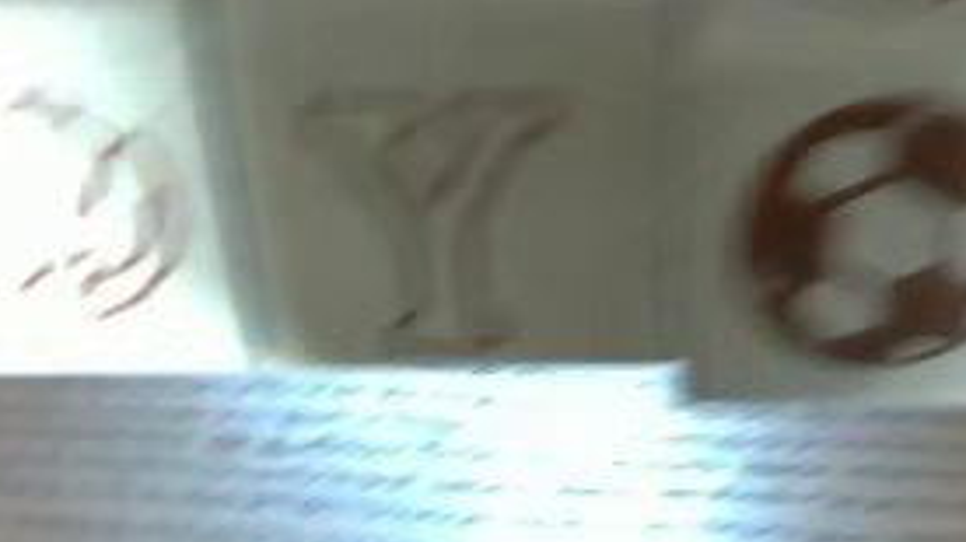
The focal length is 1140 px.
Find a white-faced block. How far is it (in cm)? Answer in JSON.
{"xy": [442, 29], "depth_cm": 7.1}
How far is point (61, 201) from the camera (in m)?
0.08
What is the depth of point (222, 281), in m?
0.08
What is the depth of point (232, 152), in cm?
7.5
